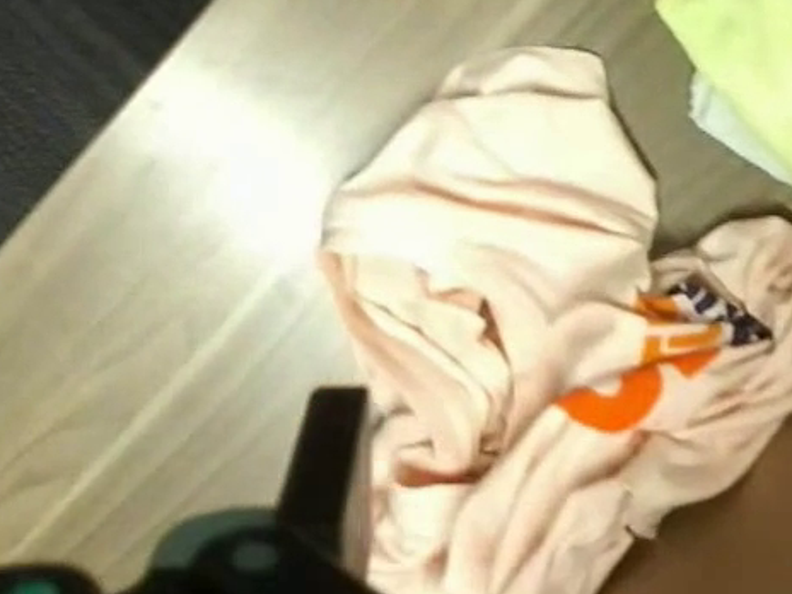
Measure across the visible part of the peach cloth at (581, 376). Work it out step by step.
True span ≈ 21.5 cm
Endpoints: (364, 171), (707, 496)
Span in pixels = √((707 - 364)² + (496 - 171)²) = 473 px
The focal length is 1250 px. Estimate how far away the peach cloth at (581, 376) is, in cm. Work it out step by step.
Distance = focal length · true span / span in pixels = 1250 · 21.5 / 473 = 56.8 cm
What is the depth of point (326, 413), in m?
0.148
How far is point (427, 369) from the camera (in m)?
0.592
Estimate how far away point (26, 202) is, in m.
1.355
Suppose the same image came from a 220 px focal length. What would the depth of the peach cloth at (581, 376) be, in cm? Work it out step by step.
Distance = focal length · true span / span in pixels = 220 · 21.5 / 473 = 10.0 cm
